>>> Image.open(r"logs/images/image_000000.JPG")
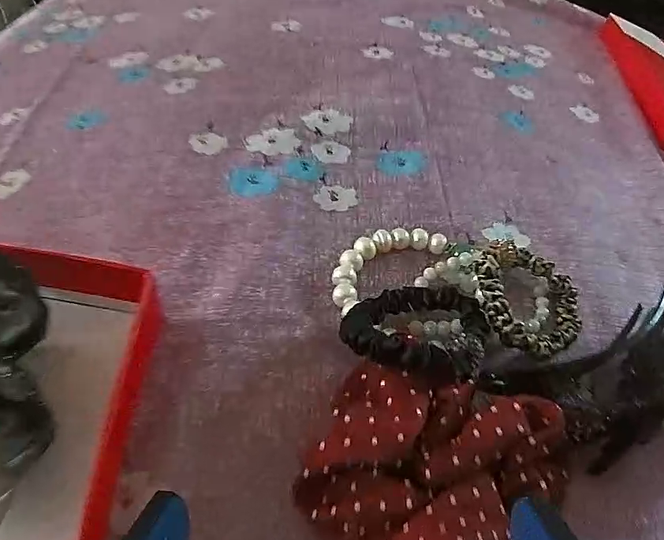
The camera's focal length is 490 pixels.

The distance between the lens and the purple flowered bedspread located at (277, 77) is 29.8 centimeters.
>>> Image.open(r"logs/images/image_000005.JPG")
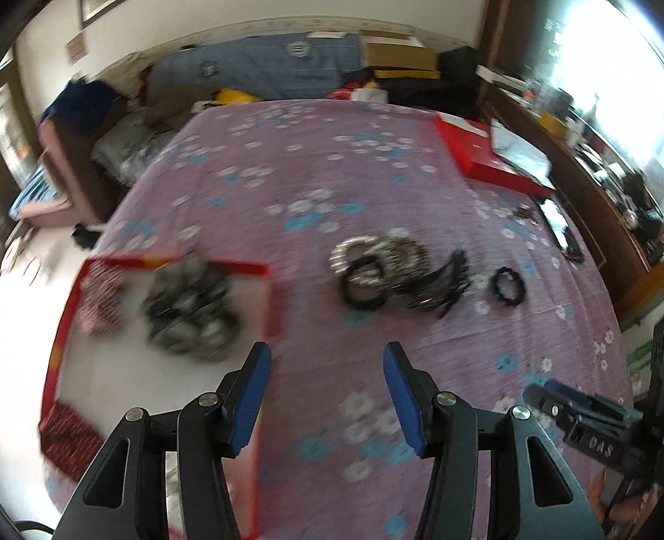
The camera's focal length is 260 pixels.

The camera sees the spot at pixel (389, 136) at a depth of 47.7 centimeters.
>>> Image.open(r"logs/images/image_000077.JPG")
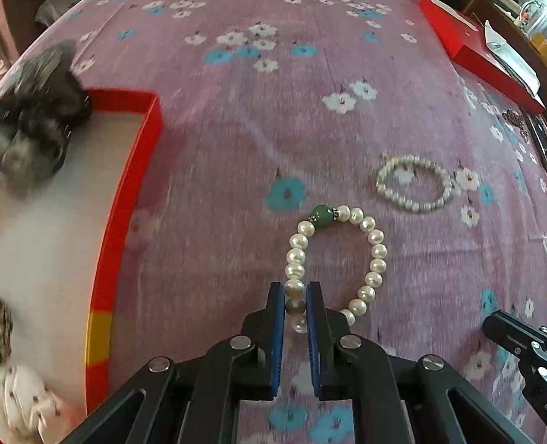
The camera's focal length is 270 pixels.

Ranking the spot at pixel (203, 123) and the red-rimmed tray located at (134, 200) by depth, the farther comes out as the spot at pixel (203, 123).
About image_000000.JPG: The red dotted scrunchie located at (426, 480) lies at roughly 12.9 centimeters from the camera.
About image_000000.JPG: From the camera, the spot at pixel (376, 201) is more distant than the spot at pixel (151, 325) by 6.9 centimeters.
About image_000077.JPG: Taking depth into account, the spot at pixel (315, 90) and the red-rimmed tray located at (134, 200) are 15.4 centimeters apart.
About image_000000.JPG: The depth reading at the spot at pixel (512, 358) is 17.5 centimeters.
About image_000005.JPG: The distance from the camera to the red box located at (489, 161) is 40.0 centimeters.
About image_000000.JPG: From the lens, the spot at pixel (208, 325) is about 18.4 centimeters away.
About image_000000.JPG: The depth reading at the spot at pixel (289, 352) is 18.1 centimeters.
